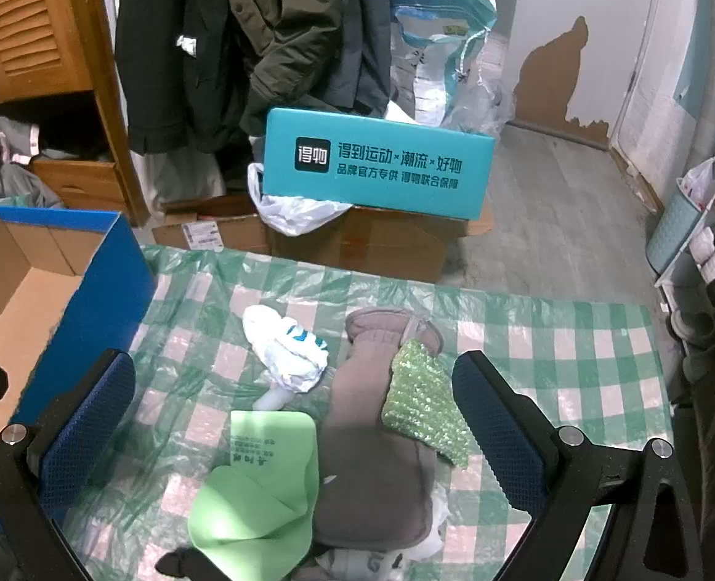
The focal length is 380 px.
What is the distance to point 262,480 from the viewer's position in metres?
0.260

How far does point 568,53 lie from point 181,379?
1735 mm

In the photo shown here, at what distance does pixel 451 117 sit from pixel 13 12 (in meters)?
0.957

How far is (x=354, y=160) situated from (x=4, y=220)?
1.615 feet

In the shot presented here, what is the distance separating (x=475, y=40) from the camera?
421 millimetres

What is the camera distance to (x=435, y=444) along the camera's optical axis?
0.900 feet

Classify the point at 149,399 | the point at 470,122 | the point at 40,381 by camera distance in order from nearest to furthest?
the point at 40,381 → the point at 149,399 → the point at 470,122

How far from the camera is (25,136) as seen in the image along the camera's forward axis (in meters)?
0.703

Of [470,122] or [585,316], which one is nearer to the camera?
[585,316]

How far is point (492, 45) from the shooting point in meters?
0.842

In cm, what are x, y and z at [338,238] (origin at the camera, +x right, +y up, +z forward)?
(-3.3, 8.9, 65.1)

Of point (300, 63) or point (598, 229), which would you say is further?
point (598, 229)

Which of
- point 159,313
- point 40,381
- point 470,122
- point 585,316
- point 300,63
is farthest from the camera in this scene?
point 470,122

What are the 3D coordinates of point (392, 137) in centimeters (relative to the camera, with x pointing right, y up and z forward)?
(5.5, 21.6, 51.3)

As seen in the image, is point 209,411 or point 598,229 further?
point 598,229

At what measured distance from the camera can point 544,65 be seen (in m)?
1.260

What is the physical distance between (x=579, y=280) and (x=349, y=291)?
87.3cm

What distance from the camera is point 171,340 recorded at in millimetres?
333

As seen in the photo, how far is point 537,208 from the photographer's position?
1.148 metres

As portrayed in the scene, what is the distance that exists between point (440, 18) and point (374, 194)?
29.9 cm

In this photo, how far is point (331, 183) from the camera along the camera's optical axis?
1.809 ft

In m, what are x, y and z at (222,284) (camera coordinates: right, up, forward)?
(-0.140, 0.004, 0.381)

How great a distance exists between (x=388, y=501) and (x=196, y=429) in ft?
0.569
